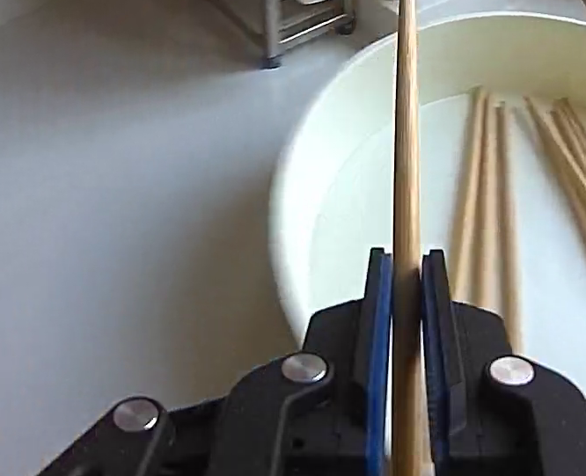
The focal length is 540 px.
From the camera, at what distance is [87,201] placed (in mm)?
328

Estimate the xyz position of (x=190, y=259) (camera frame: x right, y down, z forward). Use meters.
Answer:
(-0.059, 0.013, 0.304)

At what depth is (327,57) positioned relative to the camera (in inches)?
15.46

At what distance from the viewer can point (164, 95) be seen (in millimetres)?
376

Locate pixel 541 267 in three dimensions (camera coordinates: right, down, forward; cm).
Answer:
(12.7, 1.9, 25.8)

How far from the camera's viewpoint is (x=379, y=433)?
7.4 centimetres

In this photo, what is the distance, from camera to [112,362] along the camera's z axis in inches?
10.69

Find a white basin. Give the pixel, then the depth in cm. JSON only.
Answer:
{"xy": [319, 121], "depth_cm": 25.4}

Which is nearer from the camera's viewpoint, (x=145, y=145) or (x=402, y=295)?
(x=402, y=295)

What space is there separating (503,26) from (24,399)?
35.3cm

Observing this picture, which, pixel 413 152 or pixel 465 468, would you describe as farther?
pixel 413 152

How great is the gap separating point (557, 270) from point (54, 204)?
302mm

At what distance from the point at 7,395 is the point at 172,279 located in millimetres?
120

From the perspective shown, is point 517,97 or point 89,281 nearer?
point 89,281

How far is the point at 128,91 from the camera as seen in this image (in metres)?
0.380

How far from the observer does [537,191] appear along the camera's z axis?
28.3 cm

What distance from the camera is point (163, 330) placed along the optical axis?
281 millimetres

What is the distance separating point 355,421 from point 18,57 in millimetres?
453
